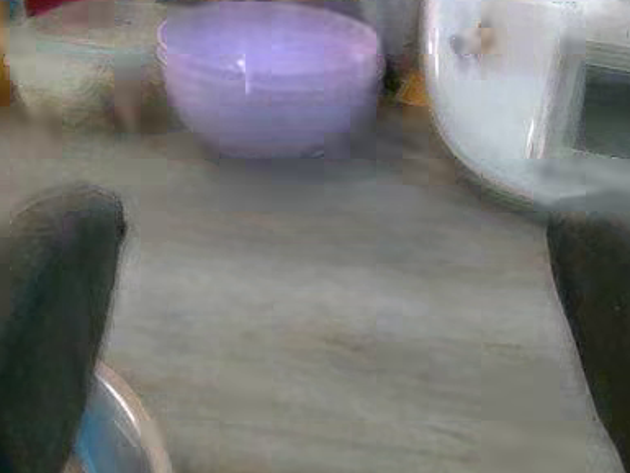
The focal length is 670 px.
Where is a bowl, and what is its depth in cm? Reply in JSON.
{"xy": [269, 79], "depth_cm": 35.0}
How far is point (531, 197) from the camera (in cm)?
34.7
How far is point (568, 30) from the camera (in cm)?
35.8
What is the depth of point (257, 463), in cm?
21.1
